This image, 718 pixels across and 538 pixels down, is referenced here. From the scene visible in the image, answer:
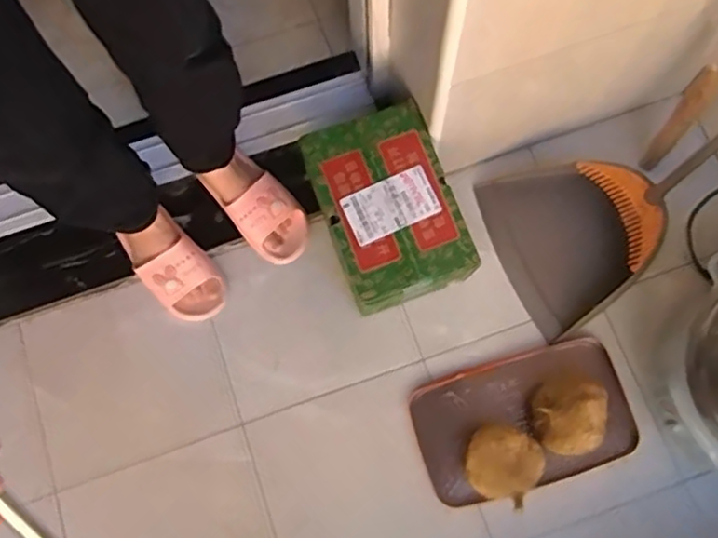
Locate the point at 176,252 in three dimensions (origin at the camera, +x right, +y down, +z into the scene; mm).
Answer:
(-281, -25, 1005)

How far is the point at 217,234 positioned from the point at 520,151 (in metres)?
0.521

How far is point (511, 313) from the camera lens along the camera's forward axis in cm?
103.7

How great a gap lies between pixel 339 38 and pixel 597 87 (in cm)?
44.7

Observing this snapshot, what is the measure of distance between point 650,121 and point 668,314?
0.330 meters

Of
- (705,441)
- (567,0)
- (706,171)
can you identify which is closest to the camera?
(567,0)

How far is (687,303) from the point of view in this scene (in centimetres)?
101.5

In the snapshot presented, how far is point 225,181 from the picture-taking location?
1.019 meters

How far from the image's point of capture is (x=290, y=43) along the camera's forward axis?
1.156m

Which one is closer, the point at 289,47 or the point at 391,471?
the point at 391,471

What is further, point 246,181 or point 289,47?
point 289,47

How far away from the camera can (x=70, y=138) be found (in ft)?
2.168

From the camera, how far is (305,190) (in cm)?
107.6

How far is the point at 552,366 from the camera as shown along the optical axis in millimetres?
1001

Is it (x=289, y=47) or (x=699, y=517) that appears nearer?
(x=699, y=517)

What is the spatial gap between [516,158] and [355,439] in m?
0.523

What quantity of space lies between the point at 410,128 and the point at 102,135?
1.373 ft

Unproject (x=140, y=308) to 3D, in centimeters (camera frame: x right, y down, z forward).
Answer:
(-34.7, 6.3, 103.6)

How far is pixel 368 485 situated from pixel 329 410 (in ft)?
0.412

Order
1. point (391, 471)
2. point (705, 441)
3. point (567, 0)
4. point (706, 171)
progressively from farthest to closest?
point (706, 171) > point (391, 471) > point (705, 441) > point (567, 0)

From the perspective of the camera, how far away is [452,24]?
688 mm

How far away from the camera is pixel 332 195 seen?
3.057 feet

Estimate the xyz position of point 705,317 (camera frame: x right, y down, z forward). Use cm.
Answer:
(45.2, 6.4, 84.9)
